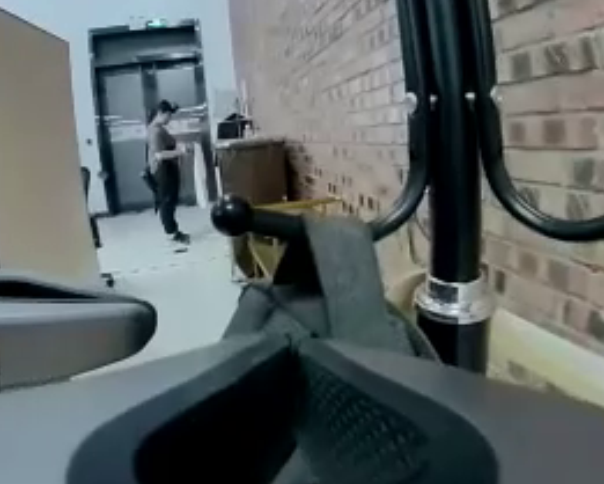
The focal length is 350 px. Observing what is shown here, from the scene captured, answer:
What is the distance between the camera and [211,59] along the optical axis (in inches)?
178.87

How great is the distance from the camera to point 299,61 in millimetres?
1660

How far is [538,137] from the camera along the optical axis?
0.494m

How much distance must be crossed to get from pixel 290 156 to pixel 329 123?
805mm

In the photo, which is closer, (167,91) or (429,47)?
(429,47)

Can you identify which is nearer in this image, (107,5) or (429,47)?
(429,47)

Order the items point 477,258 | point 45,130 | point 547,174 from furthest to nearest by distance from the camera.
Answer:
point 45,130 → point 547,174 → point 477,258

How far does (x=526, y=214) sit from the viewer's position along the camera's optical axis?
162mm

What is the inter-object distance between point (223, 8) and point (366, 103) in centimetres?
461.8

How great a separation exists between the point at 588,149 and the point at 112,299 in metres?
0.589

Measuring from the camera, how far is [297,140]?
2.005 m

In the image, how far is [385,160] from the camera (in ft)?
3.421

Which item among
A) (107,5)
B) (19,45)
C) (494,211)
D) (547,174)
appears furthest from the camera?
(107,5)

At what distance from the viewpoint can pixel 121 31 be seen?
420.4 cm

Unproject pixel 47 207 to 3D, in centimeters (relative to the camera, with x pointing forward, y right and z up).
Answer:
(163.4, -135.5, 13.5)

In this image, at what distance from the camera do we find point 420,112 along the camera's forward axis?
17.4 centimetres

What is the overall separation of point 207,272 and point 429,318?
2.799 meters

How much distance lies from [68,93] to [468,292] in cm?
240.7

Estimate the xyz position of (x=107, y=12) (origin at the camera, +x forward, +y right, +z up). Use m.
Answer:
(4.049, -2.929, 3.247)

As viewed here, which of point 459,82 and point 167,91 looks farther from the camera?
point 167,91

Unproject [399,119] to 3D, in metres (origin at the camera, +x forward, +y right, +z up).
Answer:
(0.908, 0.273, 0.336)

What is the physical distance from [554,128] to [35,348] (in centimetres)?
64.3

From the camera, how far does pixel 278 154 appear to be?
2055mm
